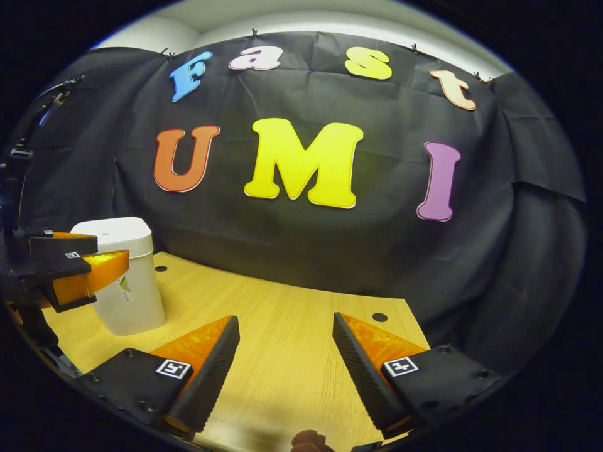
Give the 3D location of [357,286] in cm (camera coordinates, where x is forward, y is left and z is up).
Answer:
(67.8, -20.4, -24.6)

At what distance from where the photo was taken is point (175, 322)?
1.295 ft

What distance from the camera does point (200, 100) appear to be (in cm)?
58.1

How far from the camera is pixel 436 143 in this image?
55.3 cm

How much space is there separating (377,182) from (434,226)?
0.268 meters

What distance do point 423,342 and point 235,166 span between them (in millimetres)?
881

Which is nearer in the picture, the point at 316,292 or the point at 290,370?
the point at 290,370

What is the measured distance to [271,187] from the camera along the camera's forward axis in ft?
2.066

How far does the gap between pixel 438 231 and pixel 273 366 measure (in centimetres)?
67.9

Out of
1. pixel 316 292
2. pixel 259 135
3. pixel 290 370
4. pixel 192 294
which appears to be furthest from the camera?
pixel 316 292

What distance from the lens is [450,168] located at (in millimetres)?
551

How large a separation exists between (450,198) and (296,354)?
727 millimetres

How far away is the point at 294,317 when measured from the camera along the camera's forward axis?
525mm

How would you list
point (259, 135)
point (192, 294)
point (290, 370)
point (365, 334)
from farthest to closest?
point (259, 135), point (192, 294), point (290, 370), point (365, 334)

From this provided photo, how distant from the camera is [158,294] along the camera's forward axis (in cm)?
35.0

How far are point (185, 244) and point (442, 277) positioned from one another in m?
1.022

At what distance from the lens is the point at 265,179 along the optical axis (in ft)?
2.057

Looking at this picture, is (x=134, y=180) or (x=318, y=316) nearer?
(x=318, y=316)

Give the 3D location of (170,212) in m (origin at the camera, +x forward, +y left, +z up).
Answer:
(0.662, 0.508, 0.064)

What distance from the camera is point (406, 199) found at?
23.19 inches

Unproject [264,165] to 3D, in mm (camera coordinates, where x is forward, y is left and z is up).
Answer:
(621, 119, 225)

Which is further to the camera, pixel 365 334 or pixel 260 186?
pixel 260 186

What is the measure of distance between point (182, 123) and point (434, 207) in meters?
0.997
